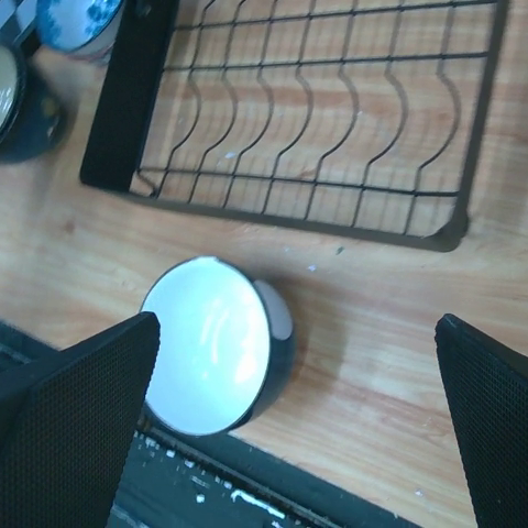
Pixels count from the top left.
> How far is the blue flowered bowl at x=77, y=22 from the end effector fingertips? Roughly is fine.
about 18 in
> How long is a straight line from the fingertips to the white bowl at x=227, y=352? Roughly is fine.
about 8 in
